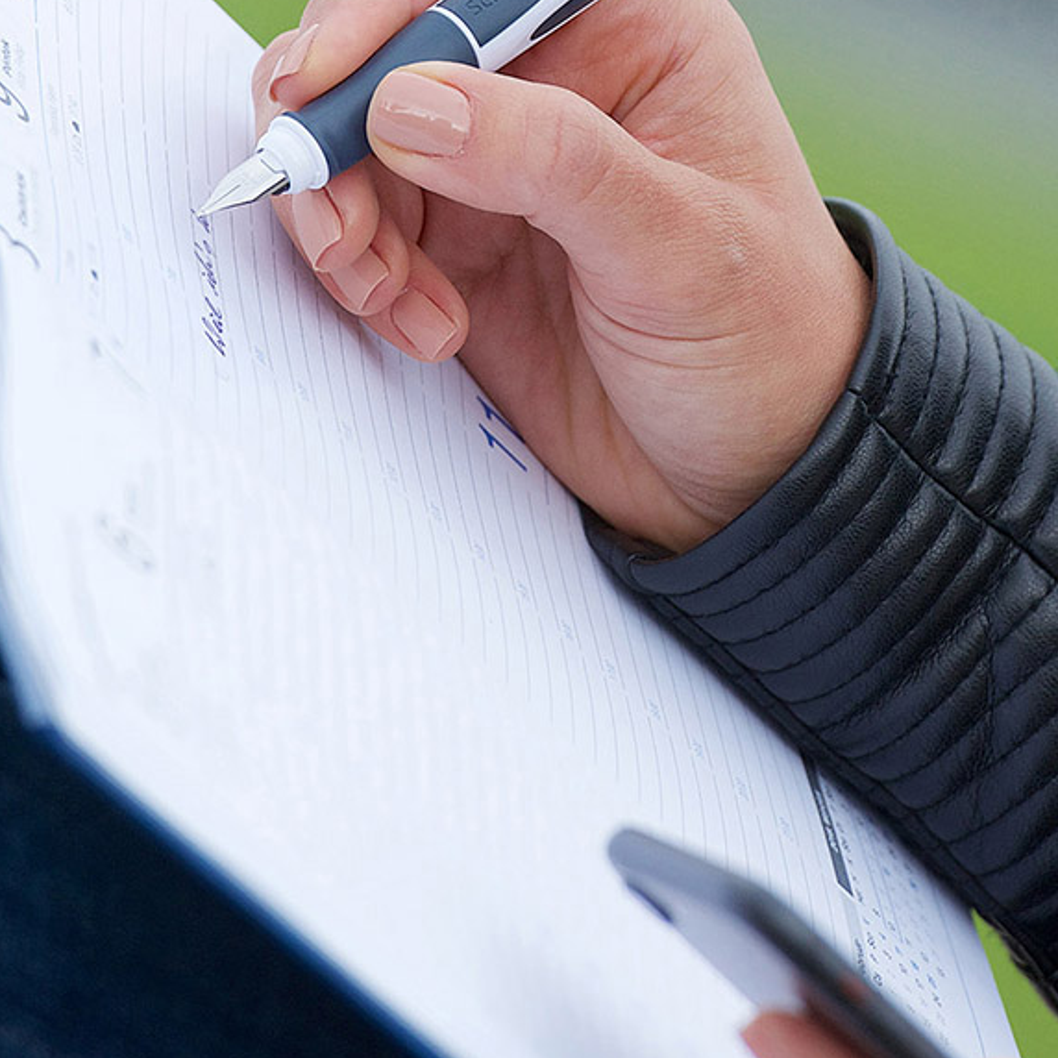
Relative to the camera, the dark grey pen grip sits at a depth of 426 millimeters.
